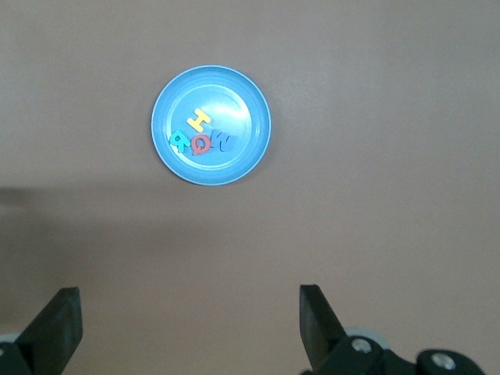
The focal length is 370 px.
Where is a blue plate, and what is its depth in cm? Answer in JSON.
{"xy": [233, 100], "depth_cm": 62.8}
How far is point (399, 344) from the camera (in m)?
0.66
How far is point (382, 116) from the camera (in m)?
0.64
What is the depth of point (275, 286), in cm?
65.5
